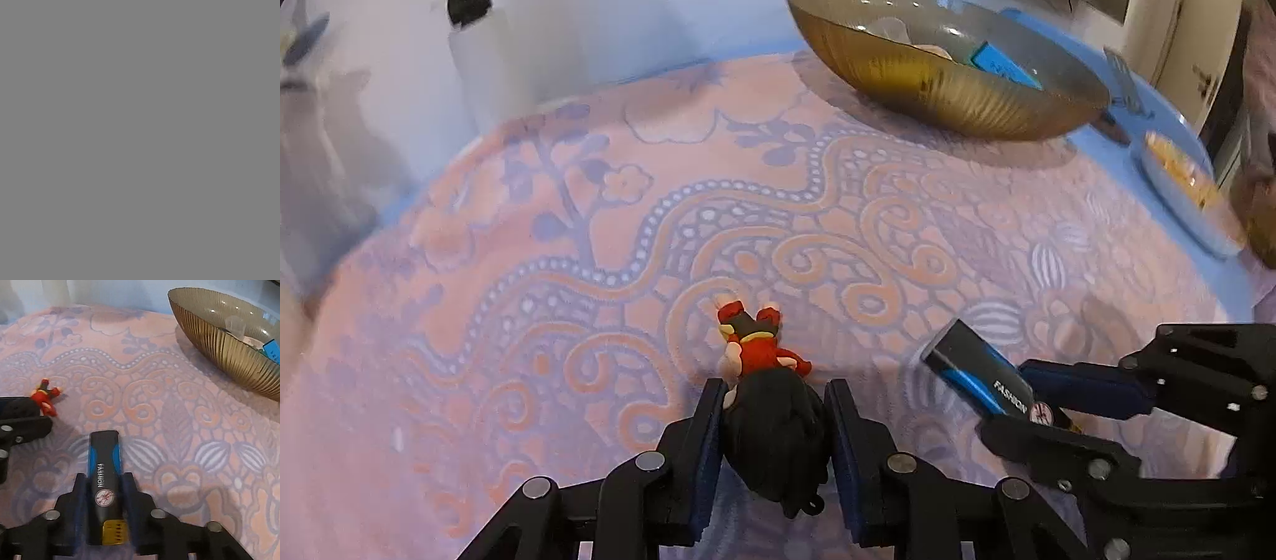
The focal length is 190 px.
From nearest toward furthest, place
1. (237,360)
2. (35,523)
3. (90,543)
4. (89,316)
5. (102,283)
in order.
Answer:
(35,523)
(90,543)
(237,360)
(89,316)
(102,283)

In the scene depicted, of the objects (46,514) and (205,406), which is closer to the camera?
(46,514)

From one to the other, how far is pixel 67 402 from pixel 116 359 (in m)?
0.08

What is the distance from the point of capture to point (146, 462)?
13.3 cm

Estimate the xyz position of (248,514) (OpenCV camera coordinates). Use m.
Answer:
(0.088, 0.068, 0.111)

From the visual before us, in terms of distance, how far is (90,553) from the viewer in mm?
89

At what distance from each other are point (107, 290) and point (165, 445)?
1.209 ft

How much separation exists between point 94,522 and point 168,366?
17.7 centimetres

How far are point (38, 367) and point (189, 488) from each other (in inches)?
8.27

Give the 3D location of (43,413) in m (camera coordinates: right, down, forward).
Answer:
(-0.084, -0.006, 0.147)

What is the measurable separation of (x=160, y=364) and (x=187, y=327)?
5.4 cm

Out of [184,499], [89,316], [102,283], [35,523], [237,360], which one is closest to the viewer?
[35,523]

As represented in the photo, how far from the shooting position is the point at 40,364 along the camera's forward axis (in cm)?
20.1

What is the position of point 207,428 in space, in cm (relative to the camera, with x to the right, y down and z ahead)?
(6.0, 0.7, 15.7)

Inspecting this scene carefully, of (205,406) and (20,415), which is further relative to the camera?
(205,406)

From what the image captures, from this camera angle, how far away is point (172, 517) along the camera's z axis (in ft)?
0.26

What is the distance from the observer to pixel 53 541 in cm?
5.7

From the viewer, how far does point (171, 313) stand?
0.37 metres

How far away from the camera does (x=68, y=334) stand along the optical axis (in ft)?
0.79

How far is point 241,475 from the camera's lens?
13.1 centimetres

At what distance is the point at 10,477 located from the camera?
0.11 metres

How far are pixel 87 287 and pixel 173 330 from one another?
9.08 inches

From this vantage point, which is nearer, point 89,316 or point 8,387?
point 8,387
